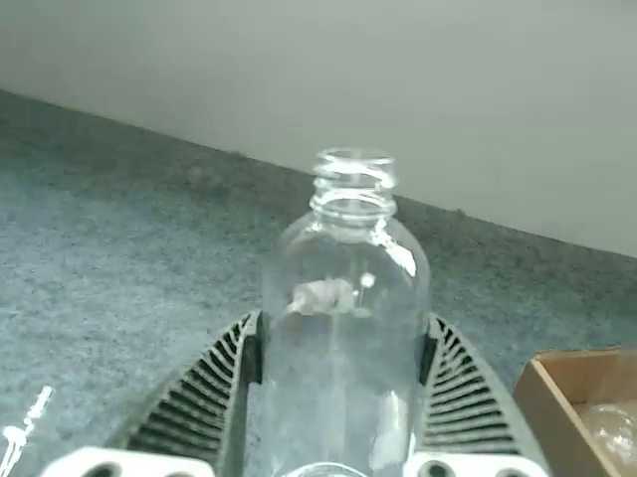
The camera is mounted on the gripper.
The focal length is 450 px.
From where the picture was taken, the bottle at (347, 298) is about 10.5 centimetres away.
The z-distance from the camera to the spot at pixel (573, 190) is 40.6 centimetres.
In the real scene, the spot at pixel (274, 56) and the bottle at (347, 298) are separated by 39.1 centimetres, point to point.
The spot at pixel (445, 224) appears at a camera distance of 42.8 centimetres.
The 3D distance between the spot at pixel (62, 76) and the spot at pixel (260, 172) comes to 28.1 centimetres.
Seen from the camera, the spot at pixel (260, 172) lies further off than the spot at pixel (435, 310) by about 15.2 centimetres.
